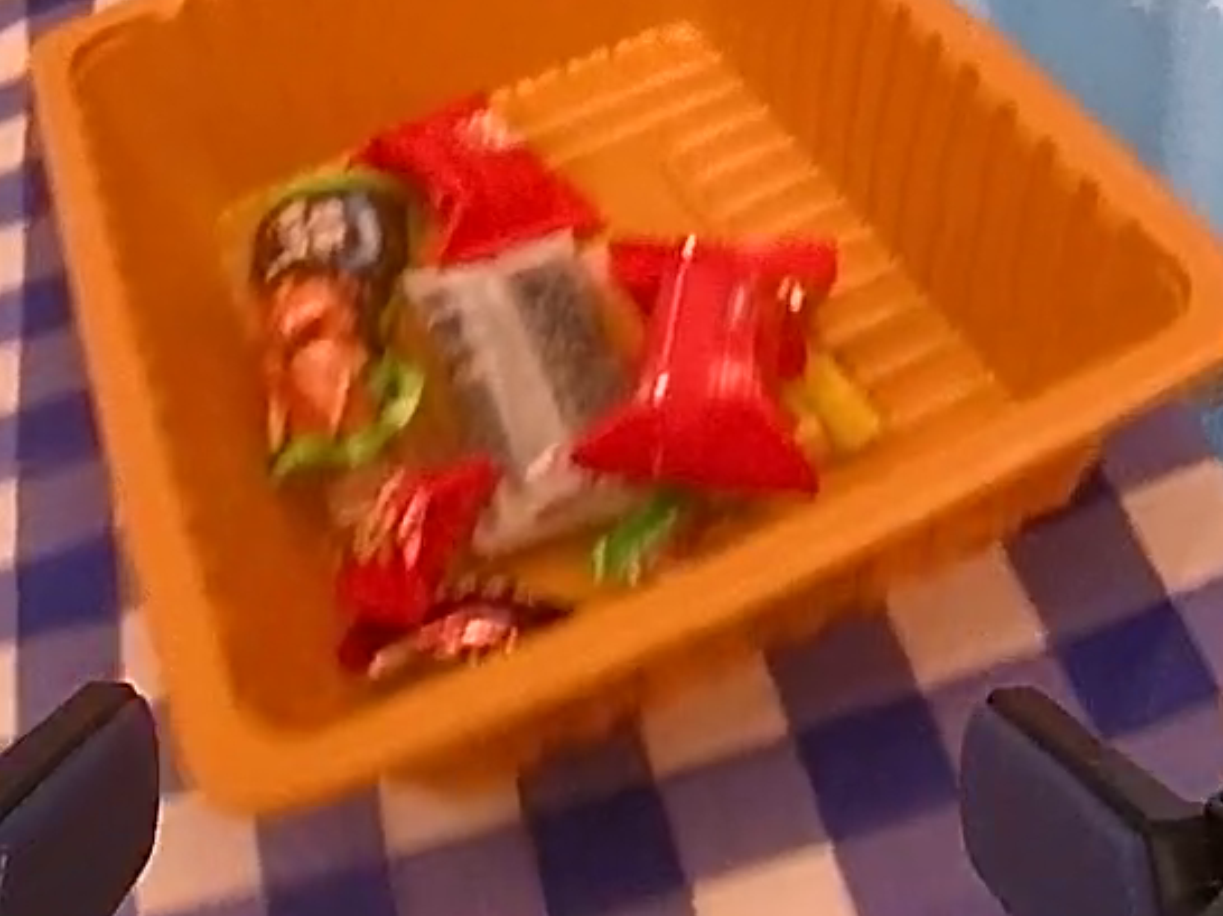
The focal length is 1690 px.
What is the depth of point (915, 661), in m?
0.335
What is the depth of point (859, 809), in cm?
31.5
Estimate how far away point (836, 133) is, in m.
0.432
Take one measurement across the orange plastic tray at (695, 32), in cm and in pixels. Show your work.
Real size: about 21.5 cm
Opposite edges: (111, 468), (1048, 85)
Size in pixels = sqrt((1048 - 111)^2 + (468 - 85)^2) = 1012 px
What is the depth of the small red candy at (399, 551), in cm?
36.2
